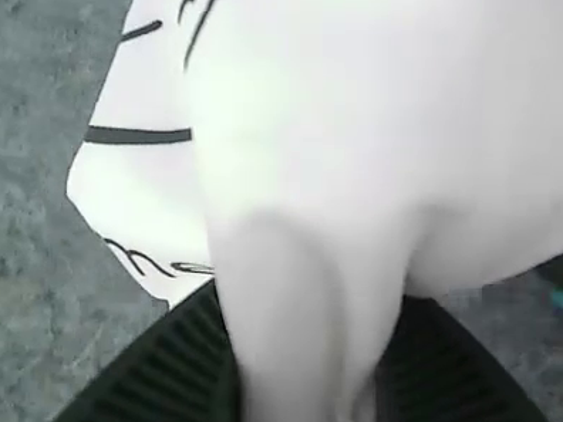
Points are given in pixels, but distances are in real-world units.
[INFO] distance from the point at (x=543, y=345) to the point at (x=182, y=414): 21.9cm
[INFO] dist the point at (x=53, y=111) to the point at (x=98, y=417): 24.6cm
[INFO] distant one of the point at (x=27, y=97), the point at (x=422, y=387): The point at (x=27, y=97)
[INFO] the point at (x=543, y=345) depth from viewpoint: 27.0cm
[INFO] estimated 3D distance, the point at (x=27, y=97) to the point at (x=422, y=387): 27.0cm
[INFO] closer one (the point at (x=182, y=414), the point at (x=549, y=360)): The point at (x=182, y=414)
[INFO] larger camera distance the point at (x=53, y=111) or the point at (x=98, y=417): The point at (x=53, y=111)
